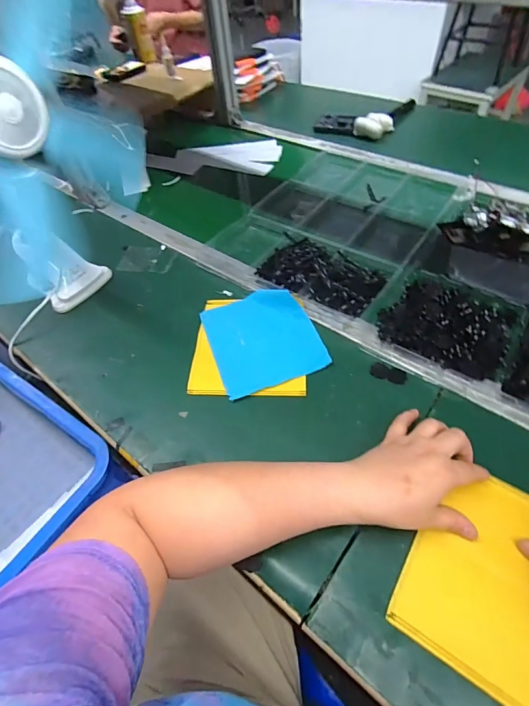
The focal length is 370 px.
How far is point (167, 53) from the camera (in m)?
0.950
